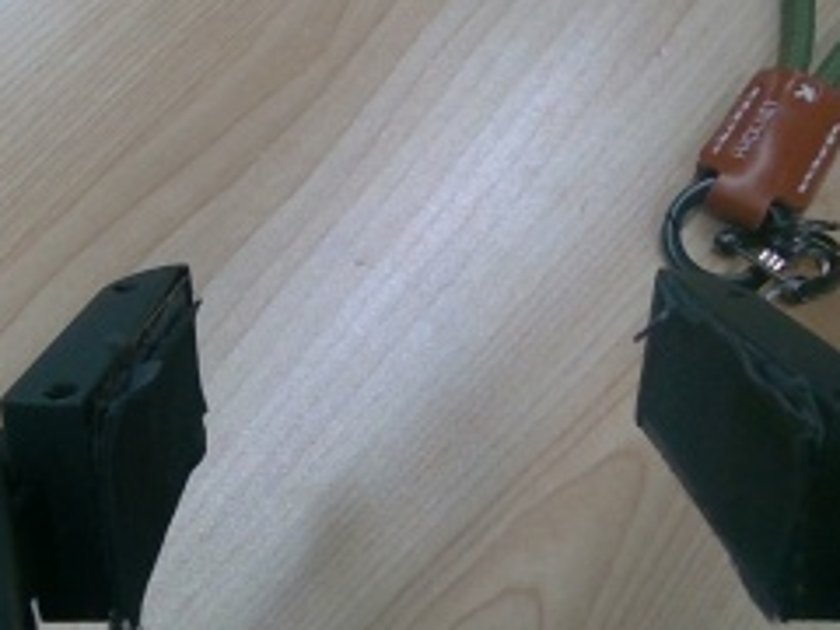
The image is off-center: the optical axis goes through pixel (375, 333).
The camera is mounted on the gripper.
(1) Relative to the camera, where is the brown leather tag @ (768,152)? Axes are x right, y up, z backward; units are mm.
Solution: (90, 41, -173)
